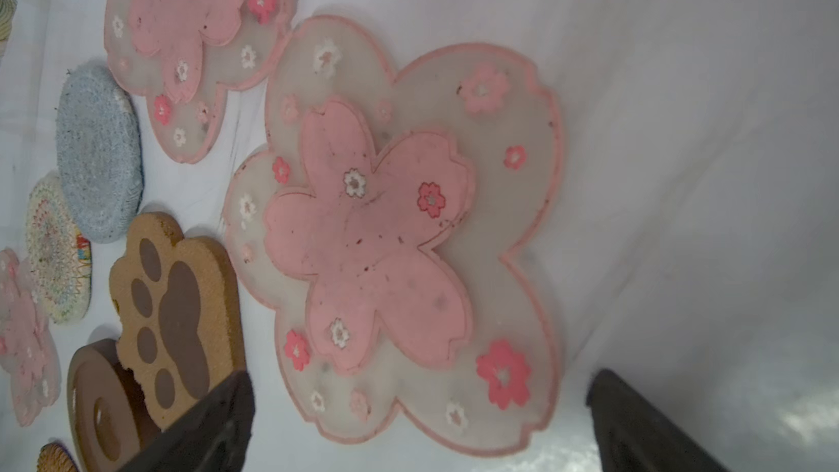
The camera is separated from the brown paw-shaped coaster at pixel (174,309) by 184 mm.
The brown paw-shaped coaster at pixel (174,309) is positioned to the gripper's left.
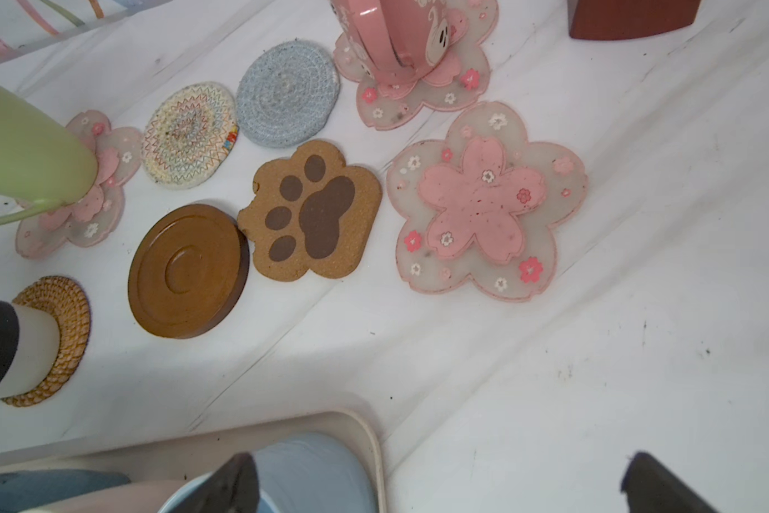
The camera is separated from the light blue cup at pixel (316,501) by 199 mm.
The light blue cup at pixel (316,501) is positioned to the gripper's left.
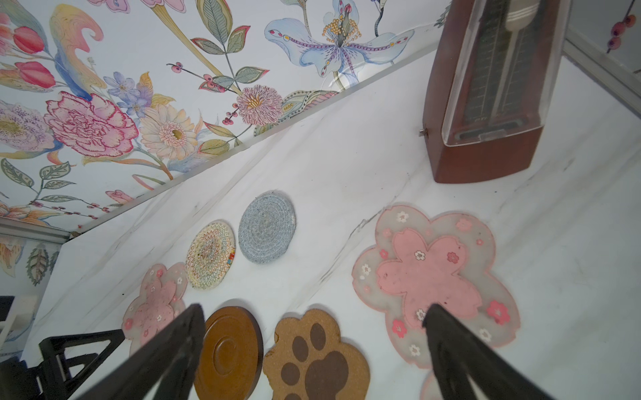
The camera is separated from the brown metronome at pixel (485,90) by 182 mm.
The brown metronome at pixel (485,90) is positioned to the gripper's right.
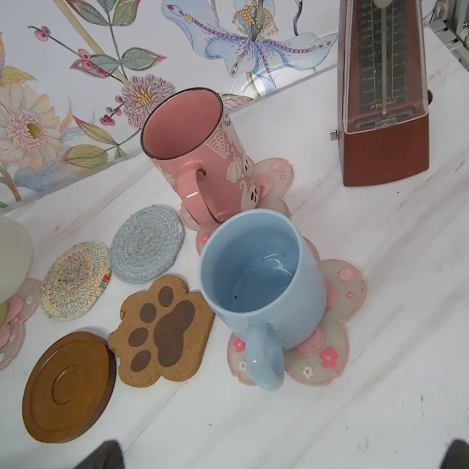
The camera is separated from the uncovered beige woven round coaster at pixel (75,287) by 414 mm.
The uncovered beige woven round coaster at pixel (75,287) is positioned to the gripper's left.
